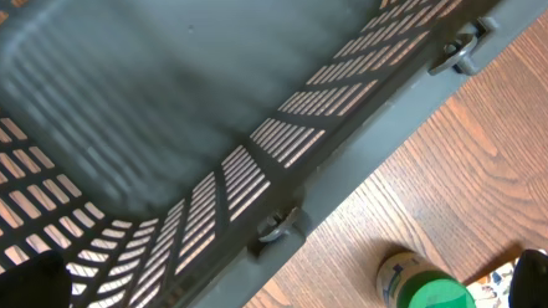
From where this photo was taken, how far away is the jar at (435, 304)?
[A] 0.366 meters [B] 0.581 meters [C] 0.920 meters
[A]
Range to the point at (389, 232)?
[A] 0.105 meters [B] 0.447 meters [C] 0.276 meters [D] 0.171 meters
[B]
If you measured straight from the jar at (435, 304) to the point at (506, 168) with a ruler, what would you get?
[A] 0.467 meters [B] 0.734 meters [C] 0.297 meters [D] 0.189 meters
[D]
which of the point at (24, 86) and the point at (506, 168) does the camera see from farther away
[A] the point at (24, 86) [B] the point at (506, 168)
[B]
How distant is the point at (389, 232) from the point at (388, 245)?
0.014 meters.
Quick one: depth of the point at (377, 210)?
[A] 0.780 meters [B] 0.445 meters
[B]
